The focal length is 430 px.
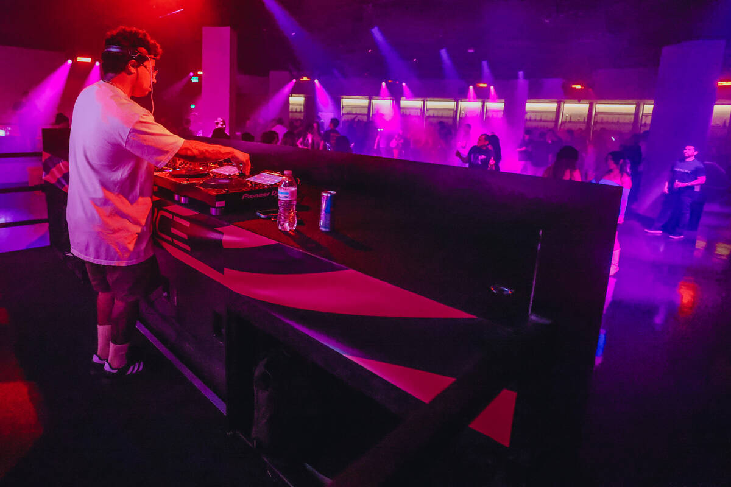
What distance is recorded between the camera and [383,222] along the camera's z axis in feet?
6.66

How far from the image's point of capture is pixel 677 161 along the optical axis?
724 centimetres

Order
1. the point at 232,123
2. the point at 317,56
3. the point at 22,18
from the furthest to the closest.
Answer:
the point at 317,56 > the point at 22,18 > the point at 232,123

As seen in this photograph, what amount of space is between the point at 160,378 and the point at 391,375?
160cm

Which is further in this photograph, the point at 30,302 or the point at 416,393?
the point at 30,302

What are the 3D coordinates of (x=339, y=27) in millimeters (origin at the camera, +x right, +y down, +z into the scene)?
(-493, -4032, 8094)

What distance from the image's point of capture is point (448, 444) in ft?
1.92

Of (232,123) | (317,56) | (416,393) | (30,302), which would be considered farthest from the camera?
(317,56)

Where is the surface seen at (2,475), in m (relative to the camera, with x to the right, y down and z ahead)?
(-1.41, 0.90, 1.69)

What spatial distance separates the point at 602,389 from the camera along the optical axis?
256 cm

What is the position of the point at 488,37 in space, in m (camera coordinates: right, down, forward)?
(2.35, -3.95, 8.32)

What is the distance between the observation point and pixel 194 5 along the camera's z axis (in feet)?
20.9

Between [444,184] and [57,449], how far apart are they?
2041 mm

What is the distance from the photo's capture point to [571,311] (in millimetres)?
1322

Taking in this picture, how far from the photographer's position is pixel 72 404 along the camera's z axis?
215cm

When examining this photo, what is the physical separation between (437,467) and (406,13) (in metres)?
7.04

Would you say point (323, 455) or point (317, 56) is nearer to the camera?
point (323, 455)

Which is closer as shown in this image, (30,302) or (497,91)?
(30,302)

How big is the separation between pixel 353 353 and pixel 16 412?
1.78 meters

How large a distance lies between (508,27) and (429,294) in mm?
7709

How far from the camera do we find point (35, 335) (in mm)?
2758

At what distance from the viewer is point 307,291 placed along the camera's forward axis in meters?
1.63

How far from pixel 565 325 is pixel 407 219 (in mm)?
929
